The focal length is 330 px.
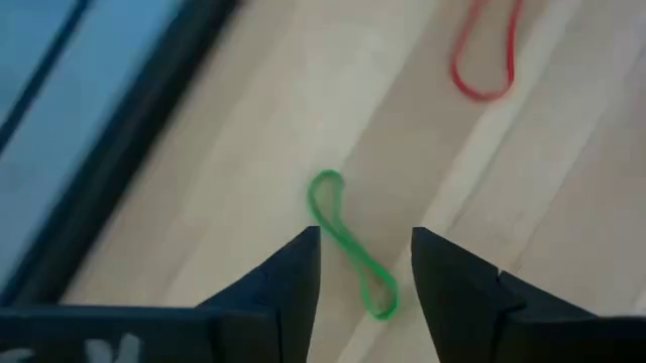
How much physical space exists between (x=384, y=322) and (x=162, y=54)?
0.588 feet

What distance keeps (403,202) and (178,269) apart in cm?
11.9

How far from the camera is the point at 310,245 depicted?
89 millimetres

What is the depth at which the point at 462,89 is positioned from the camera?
0.157m

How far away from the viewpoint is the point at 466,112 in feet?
0.509

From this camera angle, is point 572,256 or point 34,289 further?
point 34,289

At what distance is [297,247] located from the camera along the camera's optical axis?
87 millimetres

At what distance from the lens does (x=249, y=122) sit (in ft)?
0.559

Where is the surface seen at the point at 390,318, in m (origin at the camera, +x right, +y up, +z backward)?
(0.030, -0.061, -0.150)

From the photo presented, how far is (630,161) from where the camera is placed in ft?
0.468

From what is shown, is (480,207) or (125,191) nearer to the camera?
(480,207)

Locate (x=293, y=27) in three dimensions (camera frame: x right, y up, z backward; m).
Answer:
(-0.017, 0.084, -0.173)

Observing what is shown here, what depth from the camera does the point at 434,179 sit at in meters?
0.154

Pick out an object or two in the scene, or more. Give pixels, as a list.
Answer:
- thin green figure-eight band [351, 245]

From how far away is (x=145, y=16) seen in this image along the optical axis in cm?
18.1

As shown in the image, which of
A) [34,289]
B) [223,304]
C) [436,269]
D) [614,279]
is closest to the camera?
[223,304]

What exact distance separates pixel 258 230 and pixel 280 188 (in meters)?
0.024

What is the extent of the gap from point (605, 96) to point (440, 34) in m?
0.079
